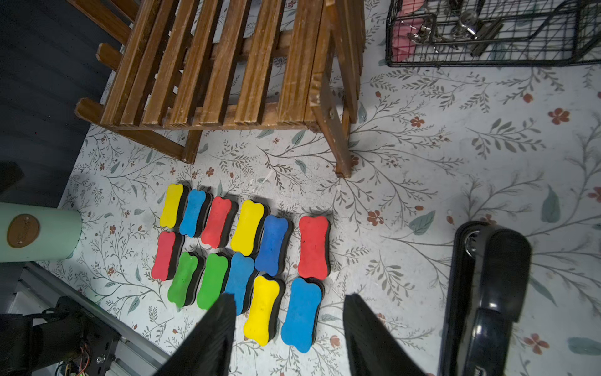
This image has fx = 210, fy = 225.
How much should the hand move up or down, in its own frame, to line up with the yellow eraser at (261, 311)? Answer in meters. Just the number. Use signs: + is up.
-0.167

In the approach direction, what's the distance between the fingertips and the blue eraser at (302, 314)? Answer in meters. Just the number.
0.099

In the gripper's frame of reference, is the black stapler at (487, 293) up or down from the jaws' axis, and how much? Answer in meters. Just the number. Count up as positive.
-0.060

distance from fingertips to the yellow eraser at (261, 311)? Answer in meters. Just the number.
0.204

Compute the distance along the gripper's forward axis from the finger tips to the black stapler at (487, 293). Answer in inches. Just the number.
2.1

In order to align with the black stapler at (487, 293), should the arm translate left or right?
right

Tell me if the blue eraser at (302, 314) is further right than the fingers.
yep

